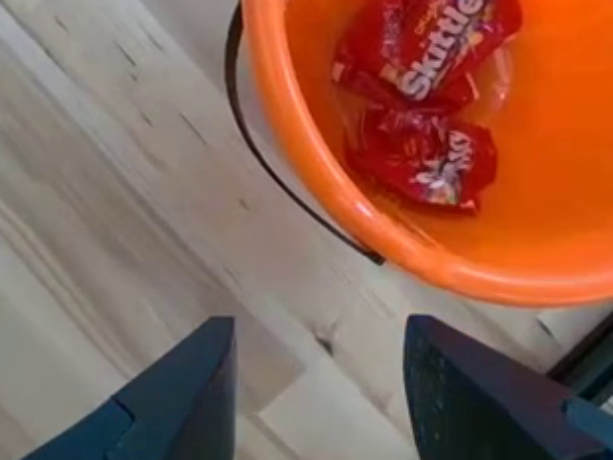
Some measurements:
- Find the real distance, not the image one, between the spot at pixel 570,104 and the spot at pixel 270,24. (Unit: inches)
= 6.3
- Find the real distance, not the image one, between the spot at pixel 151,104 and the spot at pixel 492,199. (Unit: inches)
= 6.0
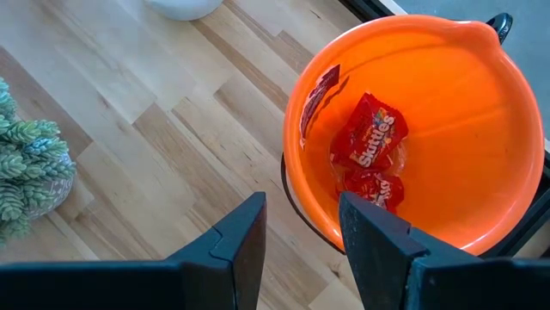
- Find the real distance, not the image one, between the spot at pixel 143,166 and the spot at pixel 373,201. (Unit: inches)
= 10.1
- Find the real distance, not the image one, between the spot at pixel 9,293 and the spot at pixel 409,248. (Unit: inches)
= 2.8
